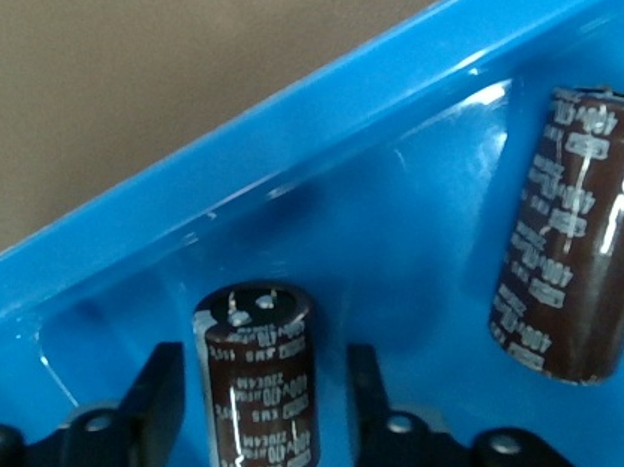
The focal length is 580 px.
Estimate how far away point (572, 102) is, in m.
0.12
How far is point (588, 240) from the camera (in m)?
0.12
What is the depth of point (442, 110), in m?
0.14
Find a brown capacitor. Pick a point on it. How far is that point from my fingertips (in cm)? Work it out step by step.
Where the fingertips would meet: pixel (263, 396), depth ≈ 16.4 cm
Brown capacitor: pixel (256, 419), depth ≈ 13.5 cm
Forward = object depth - fingertip depth = 13.5 - 16.4 = -2.9 cm
Right of the fingertips ≈ 0.0 cm
Down from the fingertips ≈ -0.6 cm
Straight-line distance = sqrt(forward^2 + right^2 + down^2) = sqrt((-2.9)^2 + 0.0^2 + (-0.6)^2) = 3.0 cm
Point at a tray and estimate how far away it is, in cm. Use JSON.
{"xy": [310, 133], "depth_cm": 11.2}
